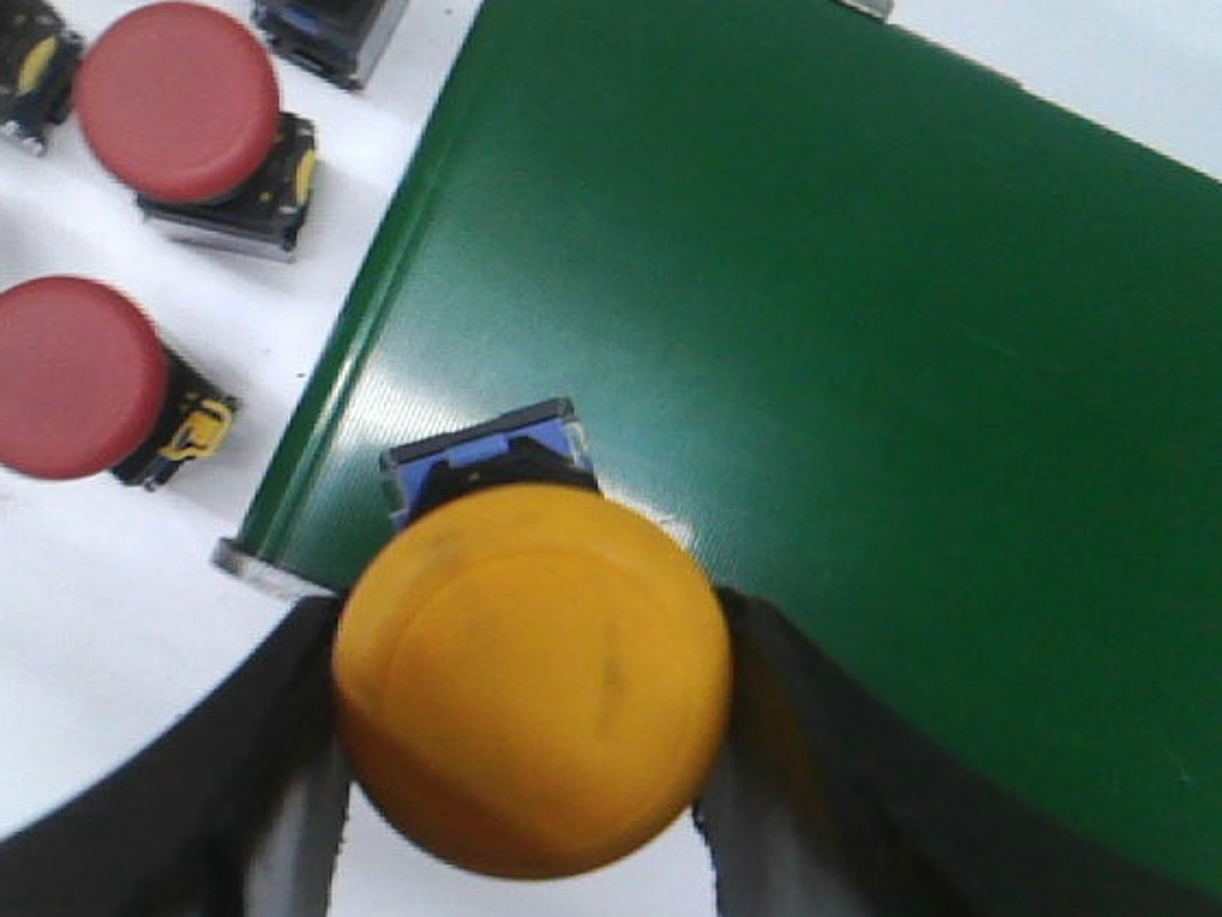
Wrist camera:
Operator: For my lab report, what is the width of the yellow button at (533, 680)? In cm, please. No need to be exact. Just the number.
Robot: 4
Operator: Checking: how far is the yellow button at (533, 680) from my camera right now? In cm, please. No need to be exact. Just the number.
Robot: 10
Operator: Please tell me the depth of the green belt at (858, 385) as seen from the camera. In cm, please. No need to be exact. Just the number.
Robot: 22
